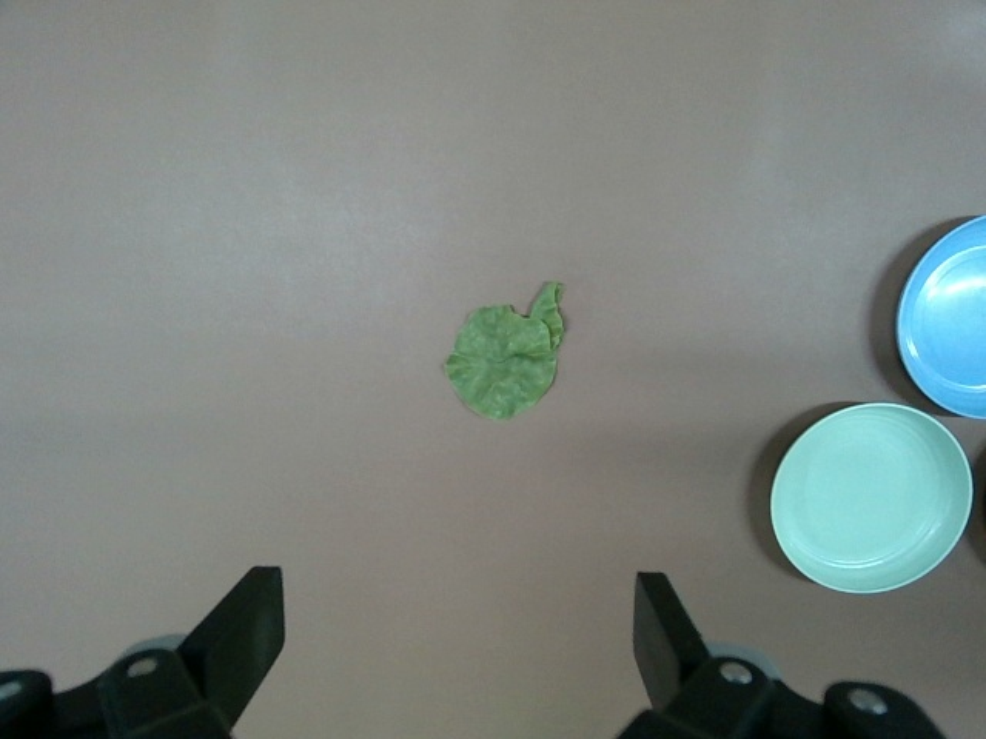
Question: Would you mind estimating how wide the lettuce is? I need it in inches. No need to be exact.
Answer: 5 inches.

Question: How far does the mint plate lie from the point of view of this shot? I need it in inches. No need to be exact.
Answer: 24 inches.

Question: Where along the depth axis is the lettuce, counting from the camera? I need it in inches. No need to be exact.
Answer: 24 inches.

